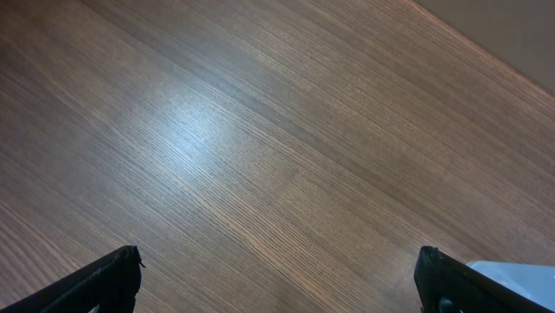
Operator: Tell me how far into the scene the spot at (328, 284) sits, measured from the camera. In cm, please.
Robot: 30.7 cm
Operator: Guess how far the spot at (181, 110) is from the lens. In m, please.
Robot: 0.339 m
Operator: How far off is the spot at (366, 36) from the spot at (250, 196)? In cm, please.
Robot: 25.1 cm
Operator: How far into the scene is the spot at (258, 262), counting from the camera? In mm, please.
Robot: 308 mm
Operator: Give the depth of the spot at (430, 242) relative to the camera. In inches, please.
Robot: 12.6 in
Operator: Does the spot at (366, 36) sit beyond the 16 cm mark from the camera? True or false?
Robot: True
